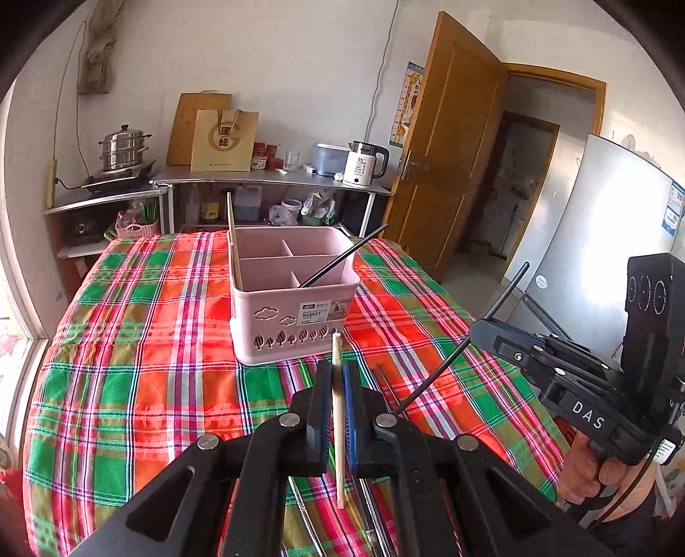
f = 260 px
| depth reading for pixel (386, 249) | 68.6 centimetres |
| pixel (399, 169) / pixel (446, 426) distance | 133.8 centimetres |
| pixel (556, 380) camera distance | 9.2 centimetres |
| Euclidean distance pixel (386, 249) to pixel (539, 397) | 61.4 centimetres |
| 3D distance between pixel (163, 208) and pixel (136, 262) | 71.3 centimetres |
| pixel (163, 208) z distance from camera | 91.8 centimetres |
